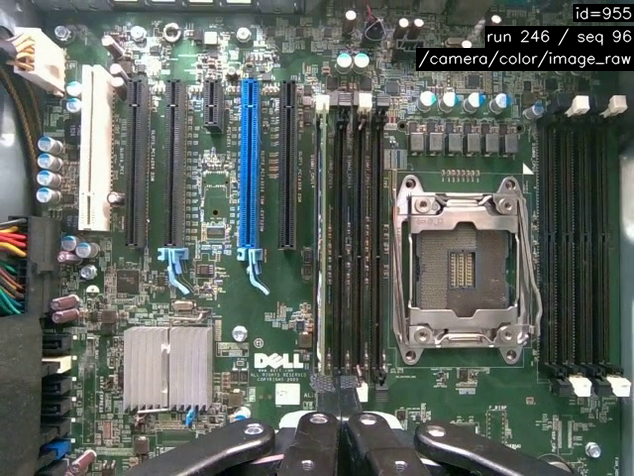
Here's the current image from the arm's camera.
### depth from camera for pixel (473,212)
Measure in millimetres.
210 millimeters

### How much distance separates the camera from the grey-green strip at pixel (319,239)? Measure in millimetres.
214 millimeters

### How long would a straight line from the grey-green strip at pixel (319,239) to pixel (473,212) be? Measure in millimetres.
84 millimeters

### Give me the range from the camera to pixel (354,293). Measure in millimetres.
213 millimeters

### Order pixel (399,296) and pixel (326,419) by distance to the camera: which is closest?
pixel (326,419)

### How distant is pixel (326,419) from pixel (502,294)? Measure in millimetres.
155 millimeters

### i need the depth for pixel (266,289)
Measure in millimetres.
215 millimeters

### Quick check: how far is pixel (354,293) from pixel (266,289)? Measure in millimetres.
48 millimeters

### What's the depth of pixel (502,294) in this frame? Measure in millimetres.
215 millimeters

